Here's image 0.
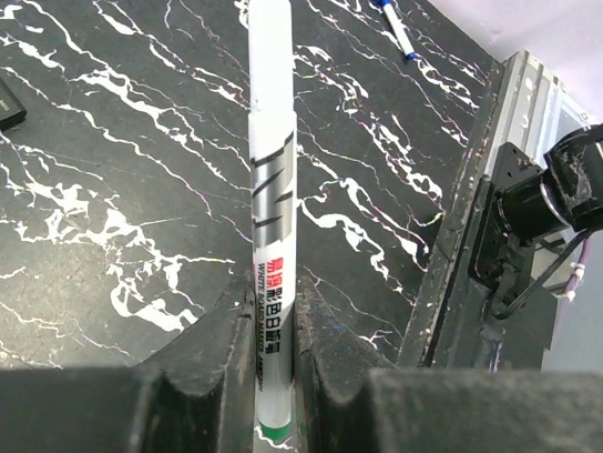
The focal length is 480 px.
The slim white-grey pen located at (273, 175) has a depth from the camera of 9.9 centimeters.
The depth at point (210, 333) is 9.4 centimeters.
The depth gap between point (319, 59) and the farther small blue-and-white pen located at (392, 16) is 7.9 centimeters.
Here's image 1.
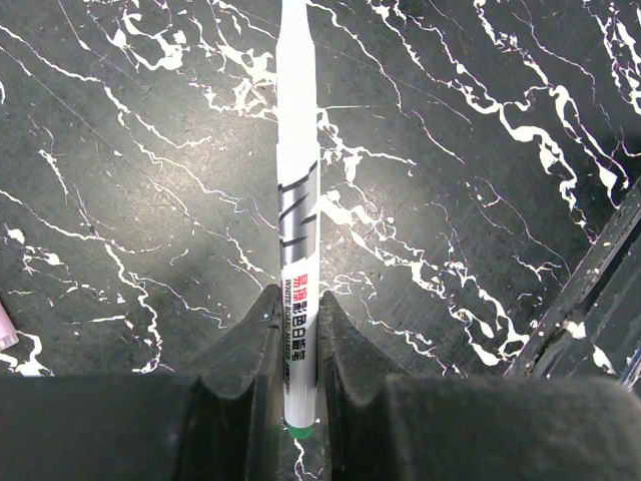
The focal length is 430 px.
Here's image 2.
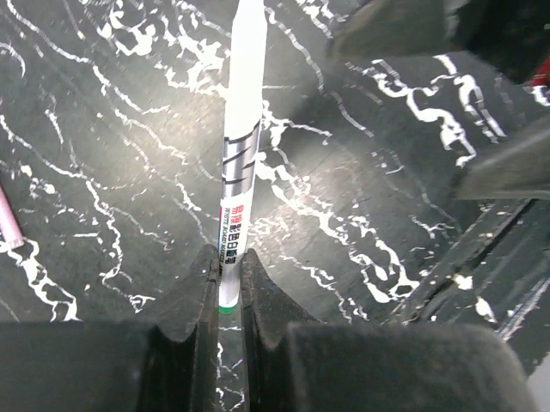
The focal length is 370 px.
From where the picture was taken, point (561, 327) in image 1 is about 34.1 centimeters away.
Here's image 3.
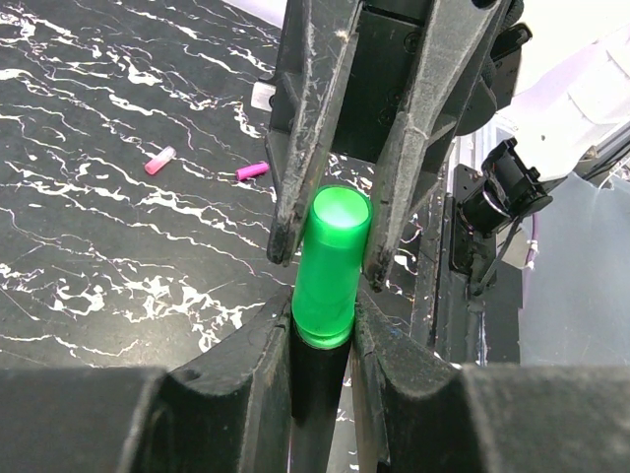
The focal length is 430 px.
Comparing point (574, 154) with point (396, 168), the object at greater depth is point (574, 154).
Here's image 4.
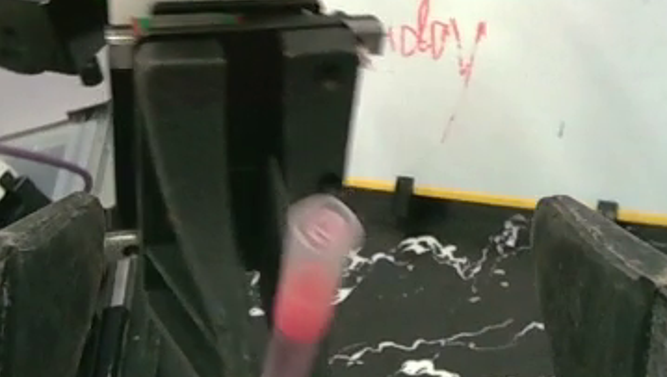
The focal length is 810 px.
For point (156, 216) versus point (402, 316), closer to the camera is point (156, 216).
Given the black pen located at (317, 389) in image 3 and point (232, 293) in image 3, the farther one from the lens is point (232, 293) in image 3.
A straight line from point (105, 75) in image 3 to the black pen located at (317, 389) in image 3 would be 53.9 centimeters long.
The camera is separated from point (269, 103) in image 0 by 9.2 centimeters.
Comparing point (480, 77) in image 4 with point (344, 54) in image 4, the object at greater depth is point (480, 77) in image 4.
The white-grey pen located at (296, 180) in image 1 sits 9.6 centimeters from the camera.
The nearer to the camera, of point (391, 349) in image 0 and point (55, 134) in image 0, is point (55, 134) in image 0.
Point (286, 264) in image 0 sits 11.0 centimeters from the camera.
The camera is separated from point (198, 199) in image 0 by 36.0 centimeters.
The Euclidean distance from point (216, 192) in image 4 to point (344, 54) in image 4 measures 5.1 centimeters.
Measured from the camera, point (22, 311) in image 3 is 36.6 centimeters away.
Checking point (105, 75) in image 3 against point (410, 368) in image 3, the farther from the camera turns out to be point (105, 75) in image 3.
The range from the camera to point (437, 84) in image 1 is 30.8 centimeters.
